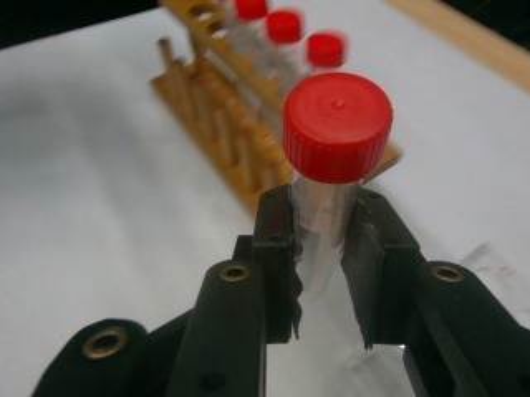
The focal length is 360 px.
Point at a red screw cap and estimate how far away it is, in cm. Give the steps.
Location: (284, 22)
Endpoints: (267, 27), (300, 27)
Apparent size = 300 - 267 = 33 px
Physical size ≈ 1.7 cm
Distance = focal length × physical size / apparent size = 360 × 1.7 / 33 = 18.5 cm
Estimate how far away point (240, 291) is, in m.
0.065
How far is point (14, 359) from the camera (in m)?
0.212
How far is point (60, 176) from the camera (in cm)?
29.4
